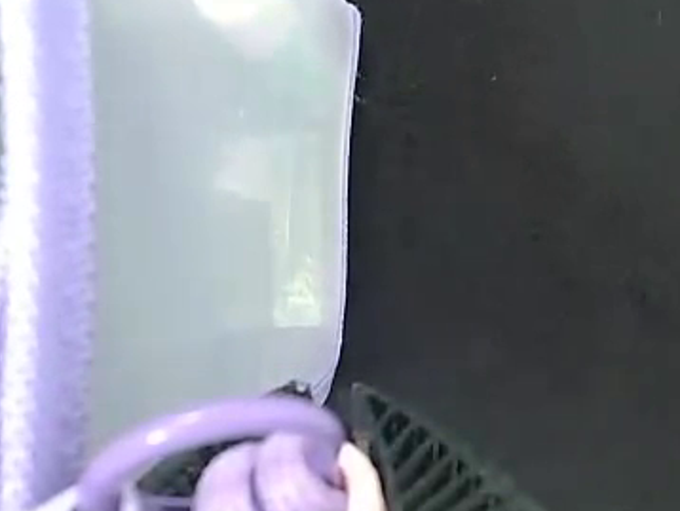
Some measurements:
viewer distance to the spot at [320, 346] ... 0.280 m
the spot at [650, 0] camera distance ... 0.309 m
distance camera to the spot at [369, 90] ... 0.292 m
the spot at [485, 428] observed depth ... 0.299 m
depth of the spot at [525, 88] ... 0.301 m
distance camera to the spot at [650, 342] ... 0.309 m
